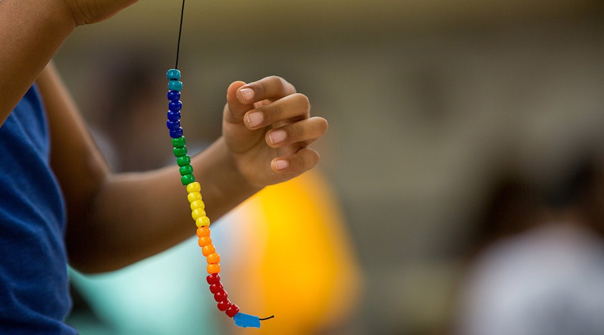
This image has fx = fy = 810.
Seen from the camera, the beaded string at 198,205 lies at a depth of 21 inches.
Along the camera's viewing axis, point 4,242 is 19 inches out.
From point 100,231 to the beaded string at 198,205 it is 5 inches.
